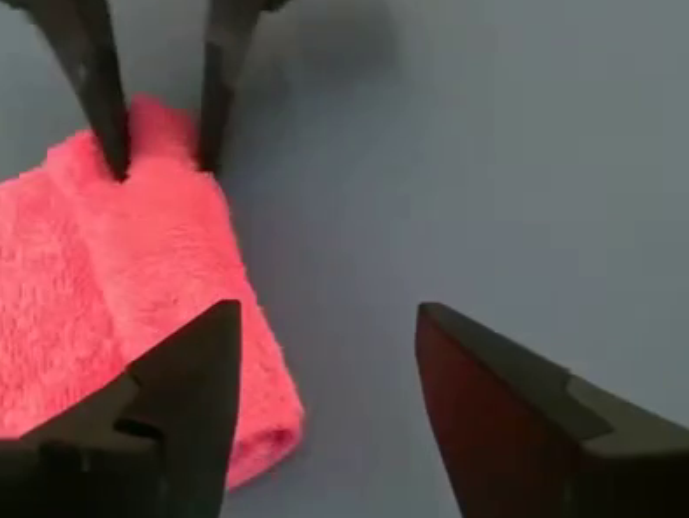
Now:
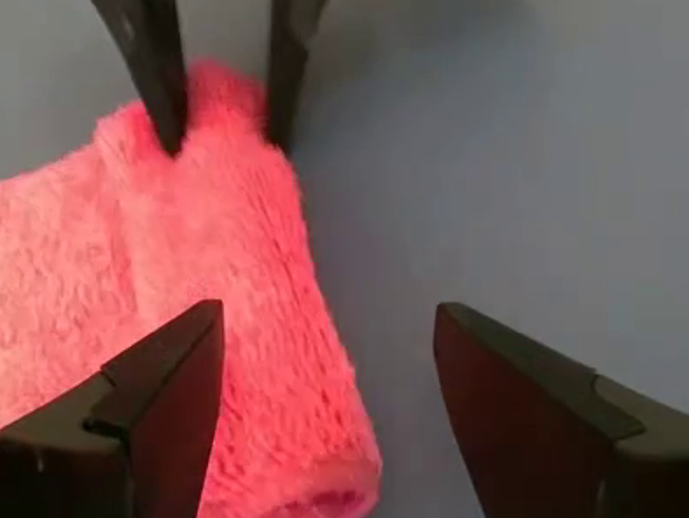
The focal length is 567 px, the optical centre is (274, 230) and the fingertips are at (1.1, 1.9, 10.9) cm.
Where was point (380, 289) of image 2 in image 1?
[306, 285]
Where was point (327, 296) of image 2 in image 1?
[257, 291]
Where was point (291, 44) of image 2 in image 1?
[220, 87]
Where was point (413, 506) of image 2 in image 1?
[331, 441]
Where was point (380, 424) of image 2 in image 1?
[300, 382]
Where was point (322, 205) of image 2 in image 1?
[247, 218]
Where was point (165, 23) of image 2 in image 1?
[112, 67]
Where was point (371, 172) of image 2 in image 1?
[291, 191]
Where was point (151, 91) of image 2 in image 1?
[103, 126]
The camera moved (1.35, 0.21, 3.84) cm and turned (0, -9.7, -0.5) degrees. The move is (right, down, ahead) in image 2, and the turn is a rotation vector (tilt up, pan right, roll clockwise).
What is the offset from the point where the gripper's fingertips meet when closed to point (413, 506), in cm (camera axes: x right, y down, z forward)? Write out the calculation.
Same point in image 1: (331, 441)
Lens distortion: small
With the camera's turn undone = (331, 441) rotated by (0, 9.7, 0.5) degrees = (429, 449)
Shift in y = 449 - 506 = -57 px
Pixels from centre = 449 - 230 = 219 px
Depth = (focal length * move down - pixels from centre * move ahead) / shift = (567 * 0.21 - 219 * 3.84) / (-57) = (119.07 - 840.96) / (-57) = -721.89 / (-57) = 12.7 cm
Right of the camera = (x - centre x) * depth / focal length = (413 - 274) * 12.7 / 567 = 3.1 cm
Down from the camera = (y - centre y) * depth / focal length = (506 - 230) * 12.7 / 567 = 6.2 cm
Offset = (right, down, depth) - fingertips = (3.1, 6.2, 12.7) - (1.1, 1.9, 10.9) = (2.0, 4.3, 1.8) cm
Is that point where the fingertips would close? no
